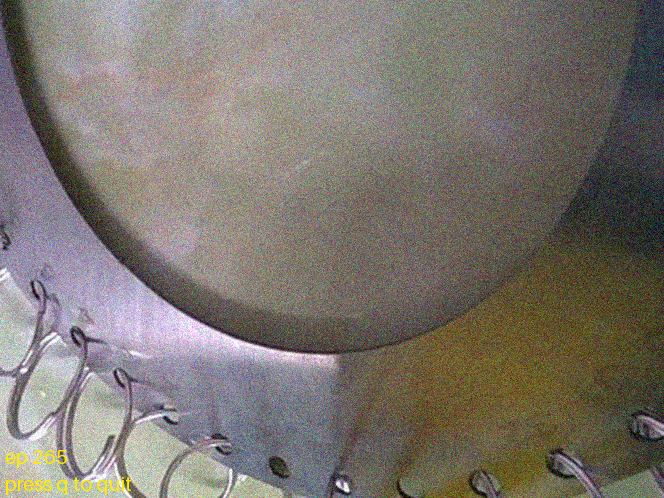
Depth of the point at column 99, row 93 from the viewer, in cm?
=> The point at column 99, row 93 sits about 9.7 cm away.
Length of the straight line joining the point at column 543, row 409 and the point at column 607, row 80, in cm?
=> Somewhere around 3.9 cm.
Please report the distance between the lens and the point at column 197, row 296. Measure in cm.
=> Approximately 10.2 cm.
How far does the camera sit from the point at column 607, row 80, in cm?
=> 6.7 cm, roughly.
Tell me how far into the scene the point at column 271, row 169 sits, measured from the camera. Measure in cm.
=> It's roughly 8.8 cm from the lens.
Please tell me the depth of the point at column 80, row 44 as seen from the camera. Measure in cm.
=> Close to 9.6 cm.
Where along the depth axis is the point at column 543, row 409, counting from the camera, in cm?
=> The point at column 543, row 409 sits about 7.9 cm away.
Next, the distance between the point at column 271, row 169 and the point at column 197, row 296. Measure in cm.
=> My estimate is 2.7 cm.
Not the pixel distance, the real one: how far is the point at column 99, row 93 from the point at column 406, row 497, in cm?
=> 7.7 cm
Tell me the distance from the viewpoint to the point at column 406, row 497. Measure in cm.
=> 9.4 cm, roughly.
